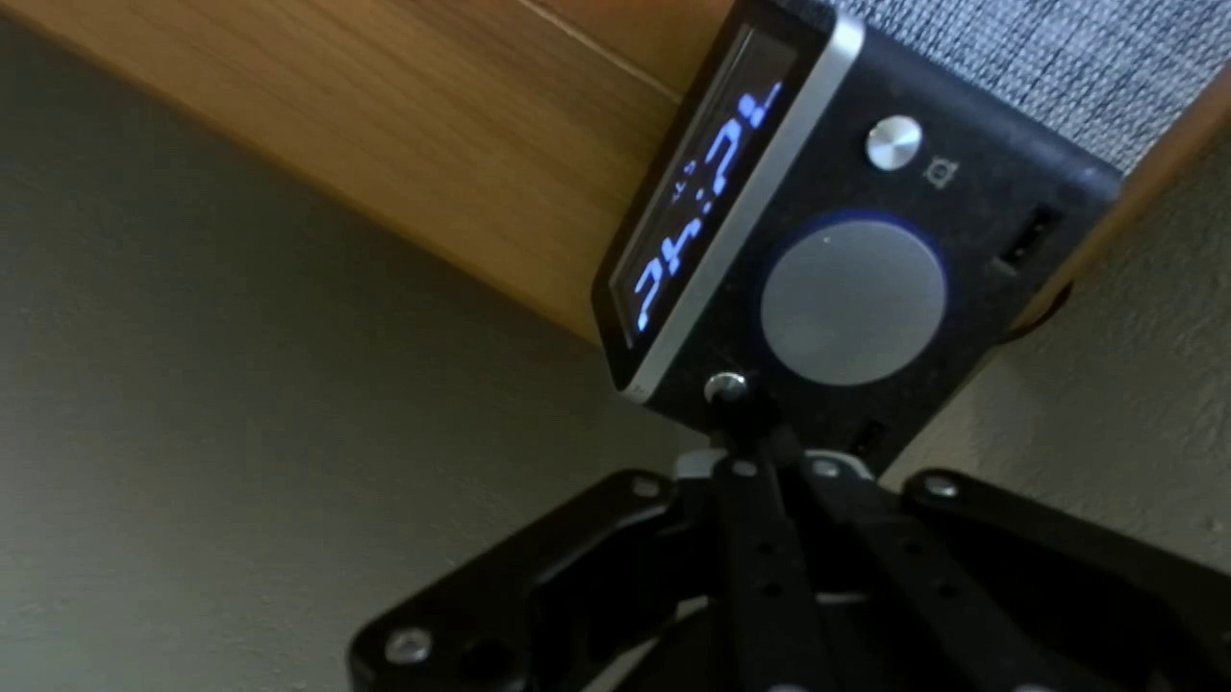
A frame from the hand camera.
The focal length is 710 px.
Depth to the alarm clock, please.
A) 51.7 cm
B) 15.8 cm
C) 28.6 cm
B
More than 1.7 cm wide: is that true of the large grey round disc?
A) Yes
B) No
A
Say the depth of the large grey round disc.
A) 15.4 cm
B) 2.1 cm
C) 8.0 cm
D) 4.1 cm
A
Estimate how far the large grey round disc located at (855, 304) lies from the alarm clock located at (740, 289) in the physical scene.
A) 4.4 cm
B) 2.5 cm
B
